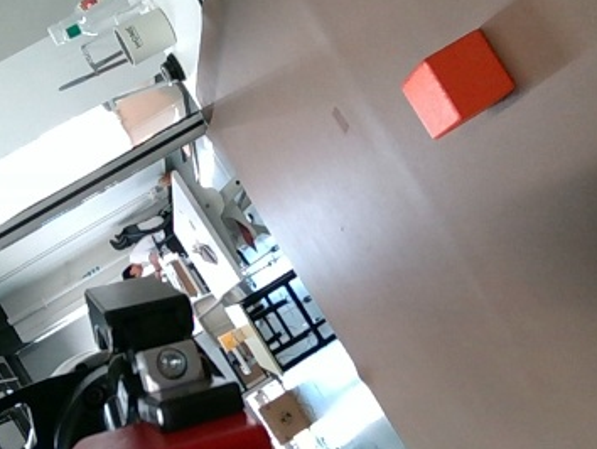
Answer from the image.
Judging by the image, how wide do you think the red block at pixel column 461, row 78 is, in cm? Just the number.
6.6
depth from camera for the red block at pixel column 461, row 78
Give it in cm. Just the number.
44.4
